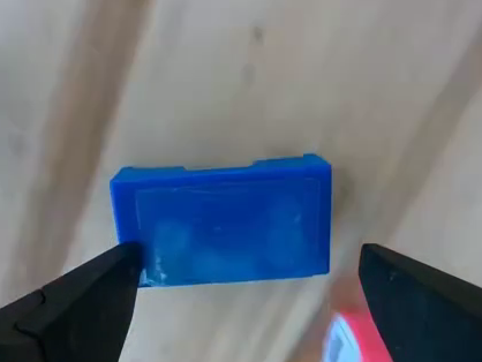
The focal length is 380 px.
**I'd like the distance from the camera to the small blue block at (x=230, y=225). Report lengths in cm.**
10.7

